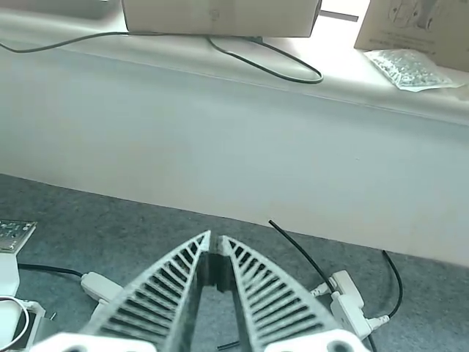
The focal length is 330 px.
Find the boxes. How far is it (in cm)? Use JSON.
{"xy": [220, 15], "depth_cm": 31.1}
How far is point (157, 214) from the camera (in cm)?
50.6
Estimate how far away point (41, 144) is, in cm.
46.9
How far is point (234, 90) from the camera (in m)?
0.360
